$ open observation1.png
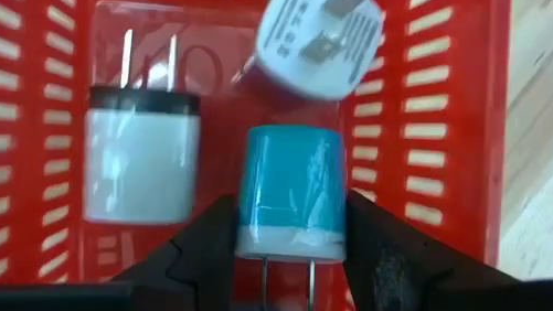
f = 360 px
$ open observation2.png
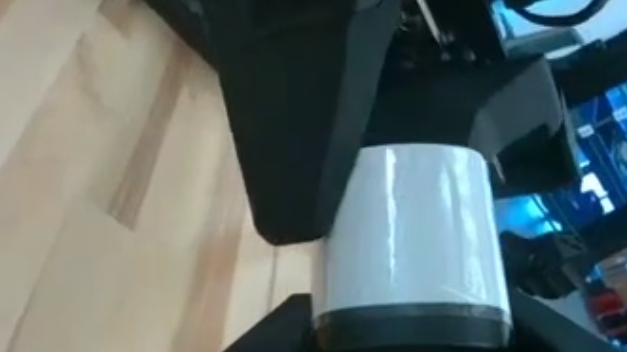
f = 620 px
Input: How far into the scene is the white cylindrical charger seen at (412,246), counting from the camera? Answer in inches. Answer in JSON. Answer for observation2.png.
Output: {"estimate_in": 3.4}
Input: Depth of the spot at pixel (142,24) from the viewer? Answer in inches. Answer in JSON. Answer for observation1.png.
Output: {"estimate_in": 4.4}
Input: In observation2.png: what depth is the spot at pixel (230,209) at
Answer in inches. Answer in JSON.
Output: {"estimate_in": 19.6}
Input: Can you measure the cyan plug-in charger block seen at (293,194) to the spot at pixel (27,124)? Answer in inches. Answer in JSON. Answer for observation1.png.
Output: {"estimate_in": 2.8}
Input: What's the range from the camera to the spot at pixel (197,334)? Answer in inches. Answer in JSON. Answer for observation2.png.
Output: {"estimate_in": 16.0}
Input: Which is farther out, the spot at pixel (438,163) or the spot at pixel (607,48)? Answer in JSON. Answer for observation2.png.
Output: {"estimate": "spot at pixel (607,48)"}
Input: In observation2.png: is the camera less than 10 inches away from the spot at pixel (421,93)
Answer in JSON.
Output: {"estimate": true}
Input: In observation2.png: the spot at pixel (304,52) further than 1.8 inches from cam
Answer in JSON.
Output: {"estimate": true}
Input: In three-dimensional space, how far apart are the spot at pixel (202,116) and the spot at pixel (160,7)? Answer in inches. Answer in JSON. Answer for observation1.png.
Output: {"estimate_in": 1.5}
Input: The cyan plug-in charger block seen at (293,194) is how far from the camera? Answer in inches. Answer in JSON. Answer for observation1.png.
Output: {"estimate_in": 3.6}
